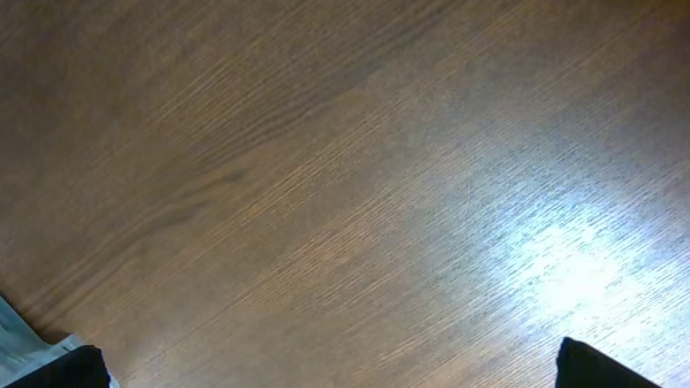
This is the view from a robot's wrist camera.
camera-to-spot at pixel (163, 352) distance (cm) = 34.3
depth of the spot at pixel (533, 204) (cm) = 33.5
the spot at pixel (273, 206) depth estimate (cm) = 32.4
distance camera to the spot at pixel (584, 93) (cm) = 32.1
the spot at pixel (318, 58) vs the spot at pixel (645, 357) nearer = spot at pixel (318, 58)
